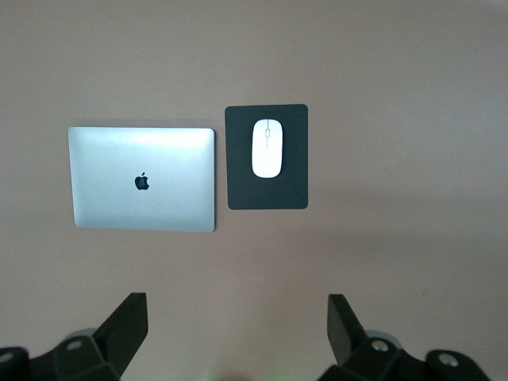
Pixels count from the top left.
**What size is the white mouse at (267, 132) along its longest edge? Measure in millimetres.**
close to 113 millimetres

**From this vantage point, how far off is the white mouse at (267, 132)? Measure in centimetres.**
59.8 centimetres or so.

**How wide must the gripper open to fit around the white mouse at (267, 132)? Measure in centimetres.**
Close to 5.7 centimetres.

